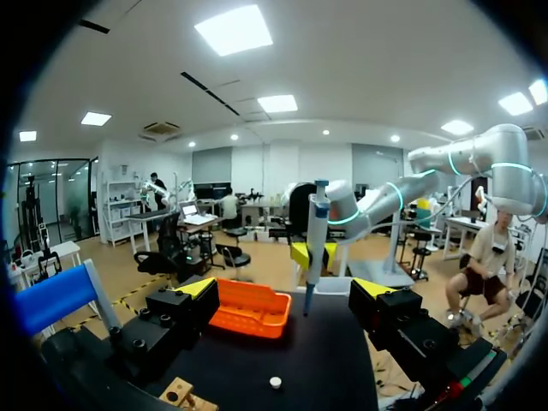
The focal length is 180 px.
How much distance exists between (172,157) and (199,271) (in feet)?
14.771

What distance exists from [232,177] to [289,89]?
377.4cm

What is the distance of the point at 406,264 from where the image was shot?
241.9 cm

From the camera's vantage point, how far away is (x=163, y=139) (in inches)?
151.73

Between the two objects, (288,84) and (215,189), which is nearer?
(288,84)

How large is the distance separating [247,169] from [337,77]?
160.42 inches

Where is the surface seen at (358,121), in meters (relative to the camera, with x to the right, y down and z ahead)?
(1.580, -1.951, 3.220)

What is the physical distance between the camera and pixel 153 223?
4245 mm

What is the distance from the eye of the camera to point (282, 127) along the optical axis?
3.754 meters

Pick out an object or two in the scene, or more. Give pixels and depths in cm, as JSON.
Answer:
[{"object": "raised pipette", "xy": [316, 244], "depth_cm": 22.5}, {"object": "bin", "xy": [250, 311], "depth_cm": 52.5}]

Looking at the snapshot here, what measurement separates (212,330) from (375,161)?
566.1 cm

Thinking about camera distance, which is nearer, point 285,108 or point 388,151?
point 285,108

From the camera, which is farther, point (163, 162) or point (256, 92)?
point (163, 162)

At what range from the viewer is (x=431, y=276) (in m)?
1.885

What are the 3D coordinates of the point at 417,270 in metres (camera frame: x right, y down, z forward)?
(1.988, 0.827, 2.057)

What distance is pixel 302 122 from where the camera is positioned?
3417 millimetres

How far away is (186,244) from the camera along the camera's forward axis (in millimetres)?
2441

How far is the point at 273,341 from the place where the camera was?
15.56 inches
